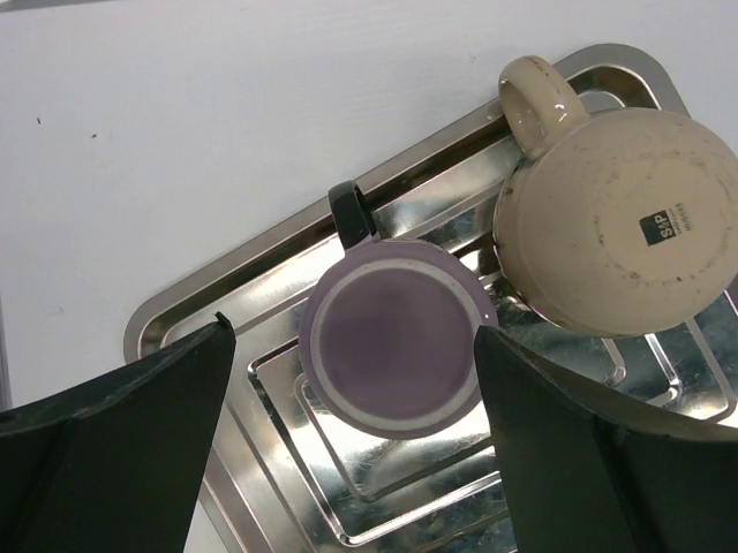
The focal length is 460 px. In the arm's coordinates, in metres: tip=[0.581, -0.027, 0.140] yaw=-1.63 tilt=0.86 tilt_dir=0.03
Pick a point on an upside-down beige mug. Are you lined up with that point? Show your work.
Upside-down beige mug: pixel (617, 219)
Spot straight below the gripper: (363, 322)
Gap right in the image ≈ 0.094 m
Gap up in the image ≈ 0.041 m
Image right, in the arm's axes = (cos(yaw), sin(yaw)) = (cos(-1.63), sin(-1.63)) = (-0.059, -0.998)
Image up, in the arm's axes = (-sin(yaw), cos(yaw)) = (0.998, -0.059)
Move = gap right * image right + gap up * image up = 0.094 * (-0.059, -0.998) + 0.041 * (0.998, -0.059) = (0.035, -0.096) m
Goal = tip + move = (0.581, -0.027) + (0.035, -0.096) = (0.616, -0.123) m
Length of the move = sqrt(0.035^2 + (-0.096)^2) = 0.102 m
Lined up (within 0.02 m)? 0.102 >= 0.02, so no
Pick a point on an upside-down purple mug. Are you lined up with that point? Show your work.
Upside-down purple mug: pixel (398, 336)
Spot straight below the gripper: (363, 322)
Gap right in the image ≈ 0.014 m
Gap up in the image ≈ -0.005 m
Image right, in the arm's axes = (cos(yaw), sin(yaw)) = (cos(-1.63), sin(-1.63)) = (-0.059, -0.998)
Image up, in the arm's axes = (-sin(yaw), cos(yaw)) = (0.998, -0.059)
Move = gap right * image right + gap up * image up = 0.014 * (-0.059, -0.998) + (-0.005) * (0.998, -0.059) = (-0.006, -0.014) m
Goal = tip + move = (0.581, -0.027) + (-0.006, -0.014) = (0.575, -0.041) m
Length of the move = sqrt((-0.006)^2 + (-0.014)^2) = 0.015 m
Lined up (within 0.02 m)? 0.015 < 0.02, so yes
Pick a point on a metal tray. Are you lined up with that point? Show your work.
Metal tray: pixel (231, 311)
Spot straight below the gripper: (363, 322)
Gap right in the image ≈ -0.092 m
Gap up in the image ≈ -0.005 m (as if seen from straight overhead; perspective puts the point's pixel above the landing spot)
Image right, in the arm's axes = (cos(yaw), sin(yaw)) = (cos(-1.63), sin(-1.63)) = (-0.059, -0.998)
Image up, in the arm's axes = (-sin(yaw), cos(yaw)) = (0.998, -0.059)
Move = gap right * image right + gap up * image up = -0.092 * (-0.059, -0.998) + (-0.005) * (0.998, -0.059) = (0.000, 0.092) m
Goal = tip + move = (0.581, -0.027) + (0.000, 0.092) = (0.581, 0.065) m
Length of the move = sqrt(0.000^2 + 0.092^2) = 0.092 m
Lined up (within 0.02 m)? 0.092 >= 0.02, so no
